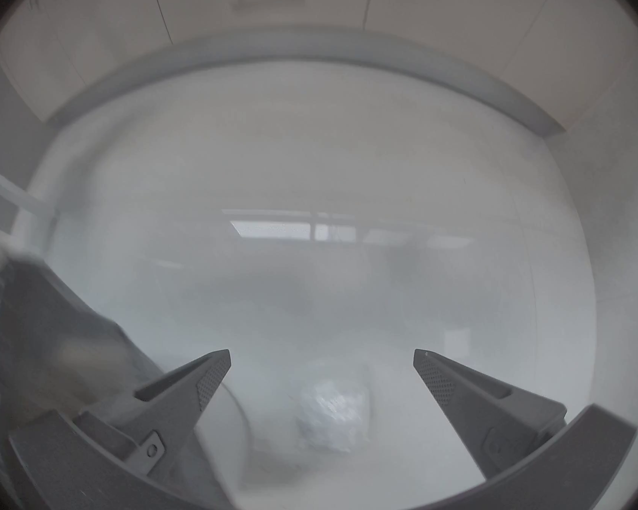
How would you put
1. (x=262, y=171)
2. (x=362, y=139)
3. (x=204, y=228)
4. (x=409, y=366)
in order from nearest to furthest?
(x=409, y=366) → (x=204, y=228) → (x=262, y=171) → (x=362, y=139)

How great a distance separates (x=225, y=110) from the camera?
0.307 m

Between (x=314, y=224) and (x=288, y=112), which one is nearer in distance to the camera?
(x=314, y=224)

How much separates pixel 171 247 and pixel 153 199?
10.0 centimetres

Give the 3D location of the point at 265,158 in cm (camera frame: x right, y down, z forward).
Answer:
(-7.9, -14.5, 27.0)

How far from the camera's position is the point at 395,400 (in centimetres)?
18.3

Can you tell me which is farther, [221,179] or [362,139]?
[362,139]

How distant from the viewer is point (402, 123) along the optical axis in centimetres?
31.9

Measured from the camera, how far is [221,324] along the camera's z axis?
19.8cm

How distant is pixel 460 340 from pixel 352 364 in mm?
149

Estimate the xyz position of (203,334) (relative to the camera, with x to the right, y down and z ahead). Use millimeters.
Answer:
(-131, 89, 193)

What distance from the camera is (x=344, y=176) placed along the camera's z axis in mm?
267

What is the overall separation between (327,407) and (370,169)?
12.44 inches

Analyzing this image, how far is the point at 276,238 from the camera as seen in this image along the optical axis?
23.2 cm

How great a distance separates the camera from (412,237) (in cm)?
24.5

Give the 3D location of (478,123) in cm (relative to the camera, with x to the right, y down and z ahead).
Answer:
(41.8, -34.8, 36.4)

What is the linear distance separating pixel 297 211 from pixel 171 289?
7.42 inches

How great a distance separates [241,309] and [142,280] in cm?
15.2

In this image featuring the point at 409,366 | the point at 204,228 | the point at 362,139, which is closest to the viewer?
the point at 409,366

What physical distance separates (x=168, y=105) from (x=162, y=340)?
0.507 meters

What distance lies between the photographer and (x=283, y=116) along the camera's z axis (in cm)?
30.4

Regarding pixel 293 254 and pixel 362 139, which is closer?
pixel 293 254

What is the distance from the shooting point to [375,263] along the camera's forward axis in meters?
0.230
